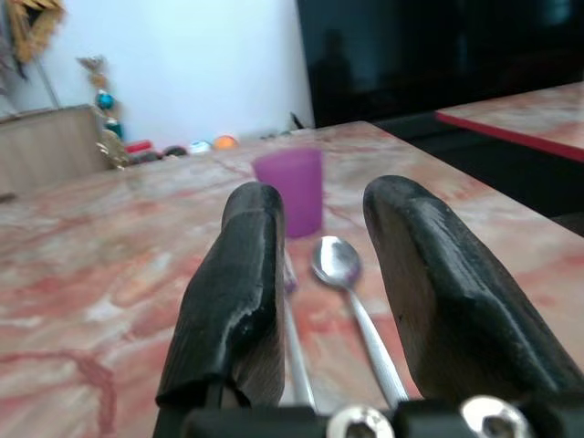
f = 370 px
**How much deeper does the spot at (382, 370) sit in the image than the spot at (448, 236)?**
15.1 centimetres.

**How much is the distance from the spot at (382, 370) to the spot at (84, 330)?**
25.2 centimetres.

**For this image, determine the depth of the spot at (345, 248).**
32.4 centimetres.

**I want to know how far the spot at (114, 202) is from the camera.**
69.6 centimetres.

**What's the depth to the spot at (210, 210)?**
54.7 centimetres.

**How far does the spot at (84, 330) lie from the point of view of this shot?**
31.7 centimetres.

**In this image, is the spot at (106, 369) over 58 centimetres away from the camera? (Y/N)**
N.

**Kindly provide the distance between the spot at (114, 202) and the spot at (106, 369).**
49.2 centimetres.

